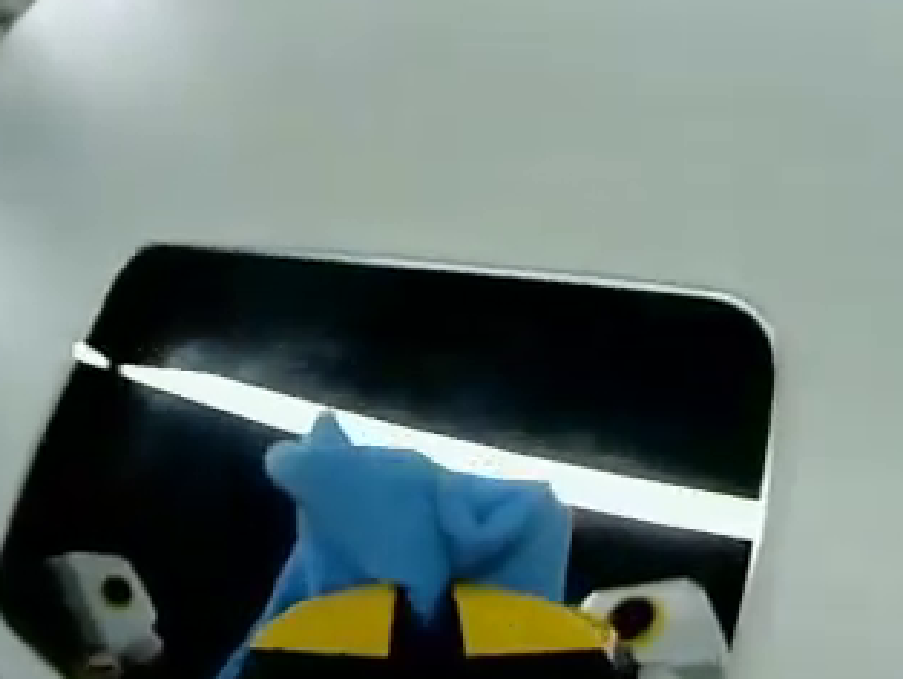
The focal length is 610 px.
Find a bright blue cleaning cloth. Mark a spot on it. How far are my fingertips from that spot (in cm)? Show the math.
Where the fingertips would meet: pixel (449, 563), depth ≈ 12.8 cm
Bright blue cleaning cloth: pixel (381, 516), depth ≈ 11.3 cm
Forward = object depth - fingertip depth = 11.3 - 12.8 = -1.5 cm
Right of the fingertips ≈ -1.5 cm
Down from the fingertips ≈ -1.6 cm
Distance = √(forward² + right² + down²) = √((-1.5)² + (-1.5)² + (-1.6)²) = 2.7 cm
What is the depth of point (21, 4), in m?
3.723
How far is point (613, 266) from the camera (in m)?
0.156
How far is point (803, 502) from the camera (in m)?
0.110
